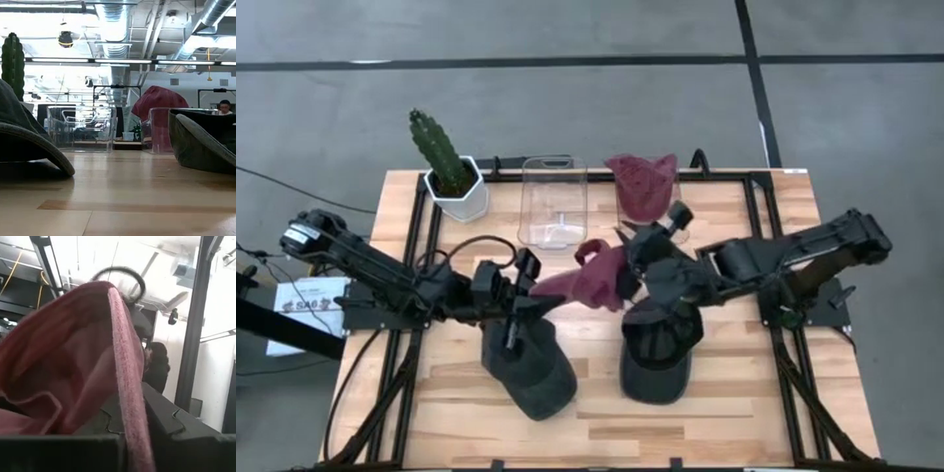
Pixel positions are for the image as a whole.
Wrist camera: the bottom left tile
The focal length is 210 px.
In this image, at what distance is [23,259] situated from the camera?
3.950 metres

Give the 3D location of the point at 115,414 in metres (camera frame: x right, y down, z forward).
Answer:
(-0.001, 0.020, 0.070)

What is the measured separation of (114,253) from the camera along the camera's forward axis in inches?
130.79

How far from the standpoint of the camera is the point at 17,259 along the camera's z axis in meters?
4.000

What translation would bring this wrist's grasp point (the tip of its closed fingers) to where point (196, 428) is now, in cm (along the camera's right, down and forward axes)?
(1.4, 0.2, -4.8)

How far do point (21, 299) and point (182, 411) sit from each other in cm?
524.2

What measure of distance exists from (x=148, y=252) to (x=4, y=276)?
3363 mm

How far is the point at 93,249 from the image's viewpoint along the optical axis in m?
3.327

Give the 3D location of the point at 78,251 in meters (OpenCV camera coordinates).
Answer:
(-0.639, -1.662, 3.450)

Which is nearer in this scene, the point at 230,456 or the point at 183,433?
the point at 230,456

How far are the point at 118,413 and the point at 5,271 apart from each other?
5.437m

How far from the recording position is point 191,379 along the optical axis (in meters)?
0.618

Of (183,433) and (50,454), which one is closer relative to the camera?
(50,454)

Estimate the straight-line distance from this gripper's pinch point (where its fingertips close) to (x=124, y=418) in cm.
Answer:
4.3

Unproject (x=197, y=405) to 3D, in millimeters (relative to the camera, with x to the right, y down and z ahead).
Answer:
(1365, 885, 3647)

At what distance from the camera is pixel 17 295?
183.93 inches

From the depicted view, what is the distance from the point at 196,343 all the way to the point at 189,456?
62.7 centimetres

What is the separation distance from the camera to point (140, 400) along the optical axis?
74 mm

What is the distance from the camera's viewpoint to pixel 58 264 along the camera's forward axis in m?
2.479

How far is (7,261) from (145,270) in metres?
2.754

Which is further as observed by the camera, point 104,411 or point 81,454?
point 104,411

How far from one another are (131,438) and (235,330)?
11.801 feet

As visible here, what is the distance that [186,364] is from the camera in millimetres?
622
